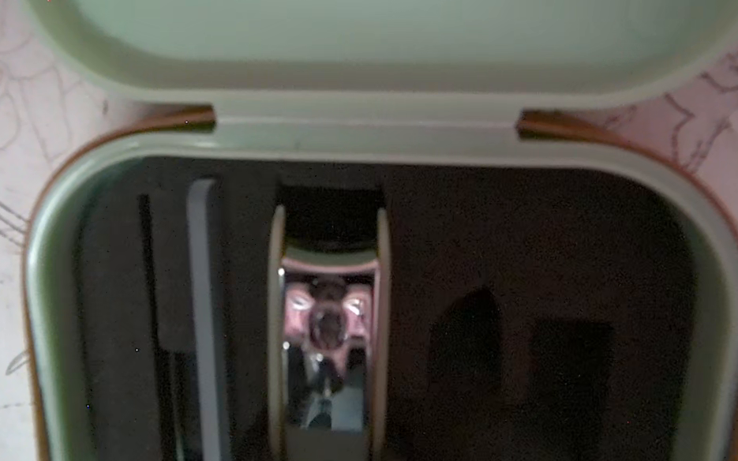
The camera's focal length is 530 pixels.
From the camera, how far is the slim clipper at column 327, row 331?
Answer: Close to 0.080 m.
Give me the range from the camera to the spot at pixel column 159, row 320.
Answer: Close to 0.091 m.
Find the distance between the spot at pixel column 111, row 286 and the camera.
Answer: It's about 0.089 m away.
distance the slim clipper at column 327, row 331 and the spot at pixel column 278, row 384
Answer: That's roughly 0.011 m.
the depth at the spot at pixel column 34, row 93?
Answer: About 0.092 m from the camera.
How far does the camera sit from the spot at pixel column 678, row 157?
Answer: 0.092 m, roughly.
